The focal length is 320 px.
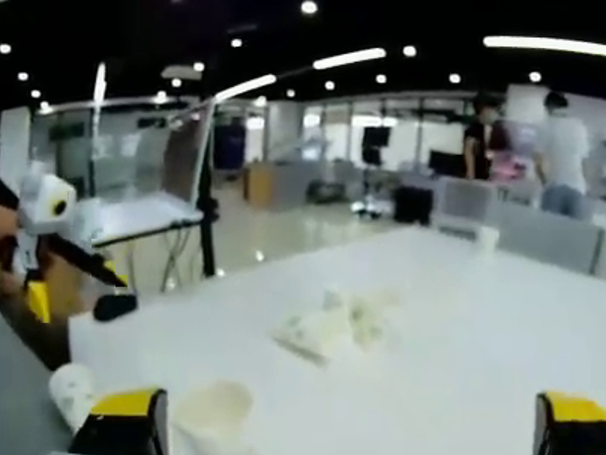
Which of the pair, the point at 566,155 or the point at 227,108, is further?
the point at 227,108

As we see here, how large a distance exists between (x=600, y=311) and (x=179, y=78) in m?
6.372

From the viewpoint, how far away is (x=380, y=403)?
0.340 m

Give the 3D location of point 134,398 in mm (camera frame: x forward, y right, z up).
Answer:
(86, -60, -56)

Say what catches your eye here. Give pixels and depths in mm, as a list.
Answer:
- small white cup (489, 238): 865 mm
- upright cup (216, 416): 218 mm

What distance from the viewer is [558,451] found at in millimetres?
48

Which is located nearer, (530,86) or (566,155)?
(566,155)

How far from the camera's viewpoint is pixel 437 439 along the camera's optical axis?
0.888 ft

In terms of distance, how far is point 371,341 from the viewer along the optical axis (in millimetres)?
460

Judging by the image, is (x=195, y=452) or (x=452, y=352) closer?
(x=195, y=452)

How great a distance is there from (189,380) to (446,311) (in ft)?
1.575

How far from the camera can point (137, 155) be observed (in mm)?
5179

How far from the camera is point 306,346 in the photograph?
42.7 centimetres

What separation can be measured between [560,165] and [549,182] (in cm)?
15.9

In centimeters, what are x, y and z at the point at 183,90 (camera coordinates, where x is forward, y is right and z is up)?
(547.1, -236.0, 264.6)

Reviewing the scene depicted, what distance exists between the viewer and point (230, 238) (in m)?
3.972

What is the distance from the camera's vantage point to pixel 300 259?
859mm

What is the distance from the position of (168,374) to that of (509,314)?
63.0 centimetres
